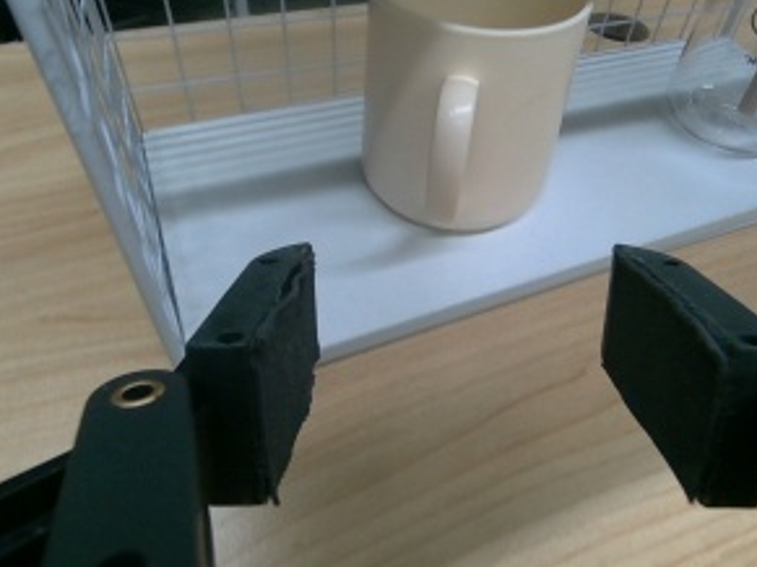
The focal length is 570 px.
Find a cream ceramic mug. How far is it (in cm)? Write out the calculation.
Pixel: (477, 3)
Endpoints: (368, 82), (568, 91)
Size in the image = √((568 − 368)² + (91 − 82)²) = 200 px
Real size ≈ 7.5 cm
Depth = focal length × real size / size in the image = 570 × 7.5 / 200 = 21.4 cm
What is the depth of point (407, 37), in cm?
18.9
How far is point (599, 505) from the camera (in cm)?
18.6
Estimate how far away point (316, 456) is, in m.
0.189
